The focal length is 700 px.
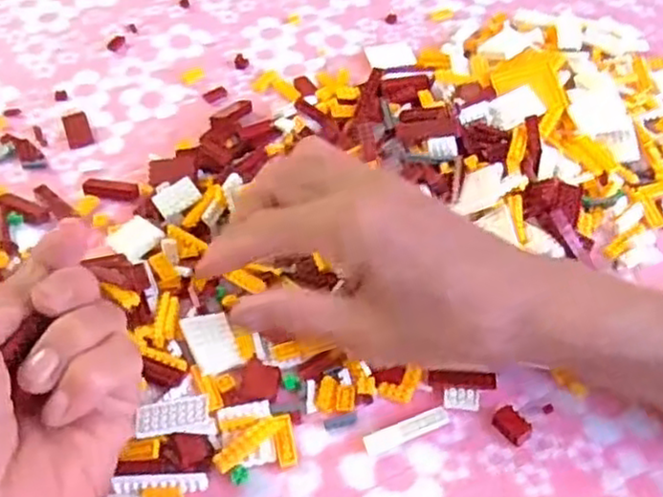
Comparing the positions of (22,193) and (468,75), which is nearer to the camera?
(22,193)

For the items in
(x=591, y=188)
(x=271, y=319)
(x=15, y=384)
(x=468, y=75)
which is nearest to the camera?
(x=15, y=384)

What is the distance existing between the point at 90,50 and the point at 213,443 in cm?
34.9

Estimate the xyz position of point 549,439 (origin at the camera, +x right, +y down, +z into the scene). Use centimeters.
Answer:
(9.8, 8.6, 31.4)

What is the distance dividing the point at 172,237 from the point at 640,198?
26.6 centimetres

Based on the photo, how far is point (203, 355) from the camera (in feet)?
1.129

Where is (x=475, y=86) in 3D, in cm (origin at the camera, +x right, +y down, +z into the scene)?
(9.7, -10.8, 46.7)

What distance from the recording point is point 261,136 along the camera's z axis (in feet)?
1.488

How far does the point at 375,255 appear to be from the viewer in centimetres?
28.1

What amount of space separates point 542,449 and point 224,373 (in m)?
0.152

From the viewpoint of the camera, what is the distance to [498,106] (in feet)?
1.455

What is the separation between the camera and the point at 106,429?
0.894ft

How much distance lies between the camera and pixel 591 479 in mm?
302

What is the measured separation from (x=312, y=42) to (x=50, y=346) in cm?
33.5

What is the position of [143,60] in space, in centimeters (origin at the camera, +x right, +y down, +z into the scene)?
(-14.0, -14.1, 53.1)

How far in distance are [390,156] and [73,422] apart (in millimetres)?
244

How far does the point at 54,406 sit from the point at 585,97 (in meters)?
0.362

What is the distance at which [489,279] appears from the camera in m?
0.281

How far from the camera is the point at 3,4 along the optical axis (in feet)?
1.932

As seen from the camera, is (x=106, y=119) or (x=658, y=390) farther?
(x=106, y=119)

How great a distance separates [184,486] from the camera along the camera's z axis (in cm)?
30.4

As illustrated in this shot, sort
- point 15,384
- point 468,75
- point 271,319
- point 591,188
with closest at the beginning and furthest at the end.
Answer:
point 15,384
point 271,319
point 591,188
point 468,75

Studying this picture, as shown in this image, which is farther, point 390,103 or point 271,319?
point 390,103
